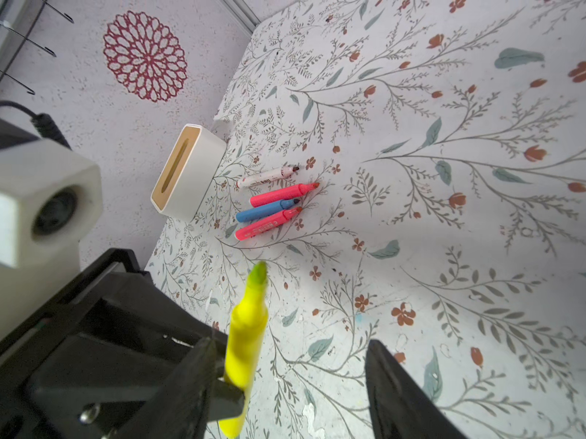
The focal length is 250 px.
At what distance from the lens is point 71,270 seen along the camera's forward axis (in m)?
0.13

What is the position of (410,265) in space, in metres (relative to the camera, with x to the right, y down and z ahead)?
(0.096, 0.035, 0.203)

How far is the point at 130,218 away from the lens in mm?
618

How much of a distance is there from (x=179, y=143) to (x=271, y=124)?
0.24 metres

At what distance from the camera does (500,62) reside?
0.671 ft

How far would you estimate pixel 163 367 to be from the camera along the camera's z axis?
0.354ft

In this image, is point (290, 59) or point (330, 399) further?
point (290, 59)

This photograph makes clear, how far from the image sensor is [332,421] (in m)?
0.21

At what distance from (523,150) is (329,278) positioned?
180 millimetres

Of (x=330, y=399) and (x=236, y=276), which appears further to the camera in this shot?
(x=236, y=276)

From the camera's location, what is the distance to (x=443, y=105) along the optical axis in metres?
0.23

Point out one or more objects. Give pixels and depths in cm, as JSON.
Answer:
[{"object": "box", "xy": [188, 175], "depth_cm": 47.0}]

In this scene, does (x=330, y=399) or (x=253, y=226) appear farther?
(x=253, y=226)

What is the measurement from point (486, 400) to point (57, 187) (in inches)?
9.20

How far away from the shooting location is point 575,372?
134mm

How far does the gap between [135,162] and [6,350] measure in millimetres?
592

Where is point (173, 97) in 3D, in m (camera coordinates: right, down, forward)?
(-0.302, -0.289, 0.606)

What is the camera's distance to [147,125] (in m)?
0.59
